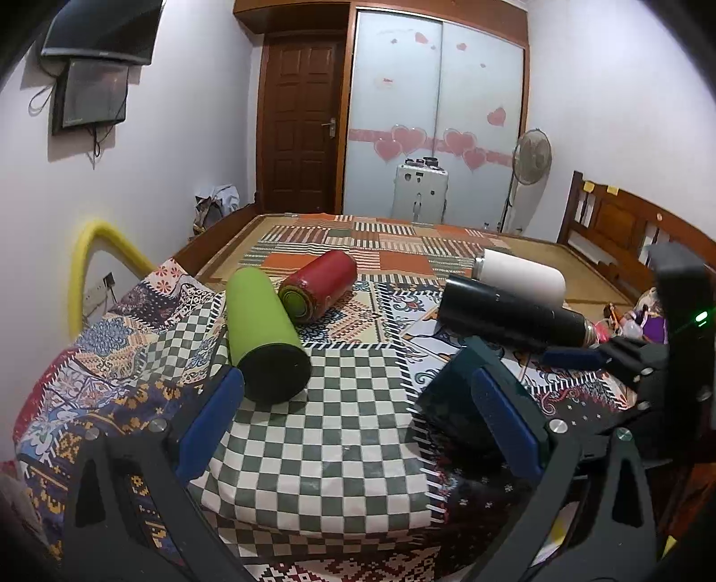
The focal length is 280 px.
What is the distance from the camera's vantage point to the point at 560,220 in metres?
1.500

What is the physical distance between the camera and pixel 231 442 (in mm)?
171

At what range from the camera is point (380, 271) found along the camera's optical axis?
0.875 m

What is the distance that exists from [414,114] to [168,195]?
6.062ft

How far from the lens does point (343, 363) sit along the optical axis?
10.57 inches

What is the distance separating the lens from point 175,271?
60.5 centimetres

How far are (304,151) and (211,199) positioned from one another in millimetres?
1240

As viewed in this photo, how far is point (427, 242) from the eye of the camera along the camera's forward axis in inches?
45.69

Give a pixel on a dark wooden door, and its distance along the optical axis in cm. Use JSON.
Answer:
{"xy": [298, 134], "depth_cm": 239.4}

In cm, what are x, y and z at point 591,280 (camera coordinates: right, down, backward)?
(116.8, -3.7, -101.2)

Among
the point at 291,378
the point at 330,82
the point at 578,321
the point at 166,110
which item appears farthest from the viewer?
the point at 330,82

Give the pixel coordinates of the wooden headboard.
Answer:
(617, 228)

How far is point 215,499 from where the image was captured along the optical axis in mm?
130

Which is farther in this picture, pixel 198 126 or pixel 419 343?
pixel 198 126

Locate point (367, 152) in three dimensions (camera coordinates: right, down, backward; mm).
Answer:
(72, -1067, -1989)

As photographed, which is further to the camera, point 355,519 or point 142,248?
point 142,248

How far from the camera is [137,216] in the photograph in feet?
3.402

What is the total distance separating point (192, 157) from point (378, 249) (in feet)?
4.892

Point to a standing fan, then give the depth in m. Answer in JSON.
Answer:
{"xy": [532, 156], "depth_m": 1.450}

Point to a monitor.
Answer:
[91,96]

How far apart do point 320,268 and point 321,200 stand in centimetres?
257.1
